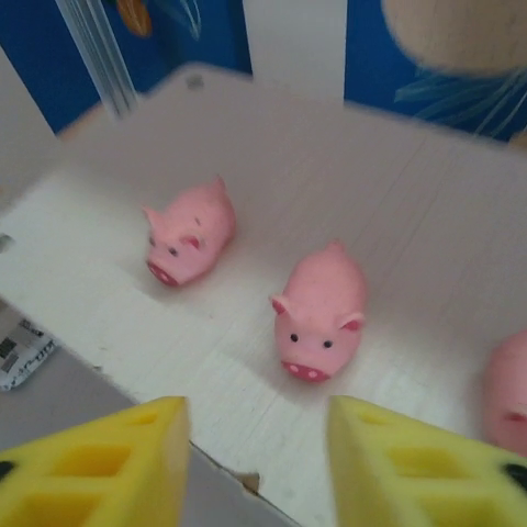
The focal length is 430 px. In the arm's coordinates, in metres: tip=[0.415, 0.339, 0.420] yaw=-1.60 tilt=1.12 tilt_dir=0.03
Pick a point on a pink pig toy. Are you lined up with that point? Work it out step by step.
Pink pig toy: at (318, 307)
Going straight down, the gripper lands at: (279, 475)
Error right in the image: about 0.017 m
Error up in the image: about 0.048 m
Image right, in the arm's axes = (cos(yaw), sin(yaw)) = (cos(-1.60), sin(-1.60)) = (-0.029, -1.000)
Image up, in the arm's axes = (-sin(yaw), cos(yaw)) = (1.000, -0.029)
Move = error right * image right + error up * image up = 0.017 * (-0.029, -1.000) + 0.048 * (1.000, -0.029) = (0.048, -0.018) m
Goal = tip + move = (0.415, 0.339) + (0.048, -0.018) = (0.463, 0.321) m
Length of the move = sqrt(0.048^2 + (-0.018)^2) = 0.051 m
Lined up (within 0.02 m)? 0.051 >= 0.02, so no
